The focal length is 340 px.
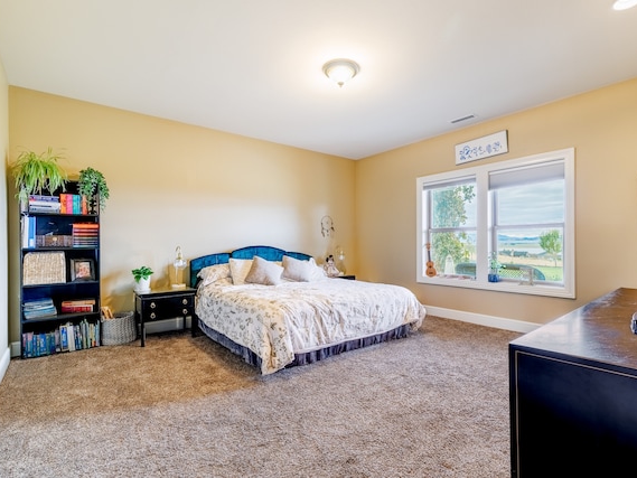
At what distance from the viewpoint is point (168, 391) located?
2.63 metres

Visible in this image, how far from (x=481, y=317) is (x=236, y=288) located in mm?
3157

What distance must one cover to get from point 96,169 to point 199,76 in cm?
173

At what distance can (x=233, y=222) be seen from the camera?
4.95 metres

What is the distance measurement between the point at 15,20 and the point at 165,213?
7.34 ft

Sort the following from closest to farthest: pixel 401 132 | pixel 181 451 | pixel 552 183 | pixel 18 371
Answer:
pixel 181 451, pixel 18 371, pixel 552 183, pixel 401 132

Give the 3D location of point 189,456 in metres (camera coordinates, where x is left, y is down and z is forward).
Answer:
(0.68, 1.15, 1.84)

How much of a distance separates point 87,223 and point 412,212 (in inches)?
168

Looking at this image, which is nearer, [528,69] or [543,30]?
[543,30]

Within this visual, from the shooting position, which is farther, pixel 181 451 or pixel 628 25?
pixel 628 25

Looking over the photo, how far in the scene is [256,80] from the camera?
3339 mm

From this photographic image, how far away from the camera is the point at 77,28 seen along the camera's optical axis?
262cm

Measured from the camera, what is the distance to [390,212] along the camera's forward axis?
5706mm

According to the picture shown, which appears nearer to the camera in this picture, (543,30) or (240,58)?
(543,30)

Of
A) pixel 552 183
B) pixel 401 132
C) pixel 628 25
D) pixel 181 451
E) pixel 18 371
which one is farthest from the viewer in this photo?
pixel 401 132

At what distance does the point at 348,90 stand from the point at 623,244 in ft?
10.3

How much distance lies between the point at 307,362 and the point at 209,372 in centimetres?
85

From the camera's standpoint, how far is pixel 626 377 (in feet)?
2.66

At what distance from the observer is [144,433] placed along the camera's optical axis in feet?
6.75

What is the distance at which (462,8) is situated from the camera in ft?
7.53

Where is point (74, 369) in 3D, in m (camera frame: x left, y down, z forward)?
(2.12, 1.14, 3.06)

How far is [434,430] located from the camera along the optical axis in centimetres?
203

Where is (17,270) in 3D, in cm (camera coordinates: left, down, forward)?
(295, 31, 347)
